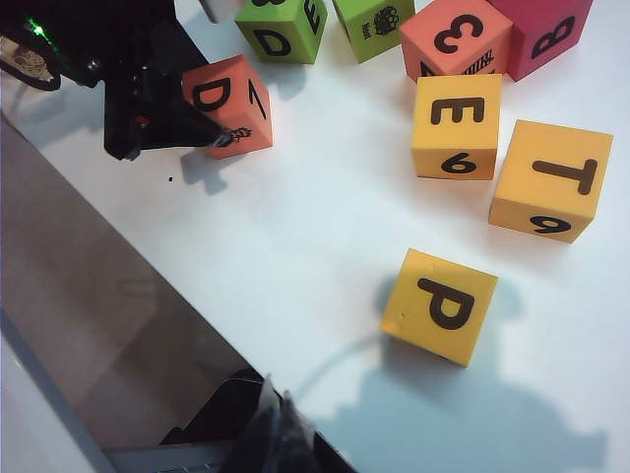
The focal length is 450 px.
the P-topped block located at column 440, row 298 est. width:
4.9 centimetres
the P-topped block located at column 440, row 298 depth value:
24.6 centimetres
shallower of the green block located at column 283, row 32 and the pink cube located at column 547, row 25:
the pink cube
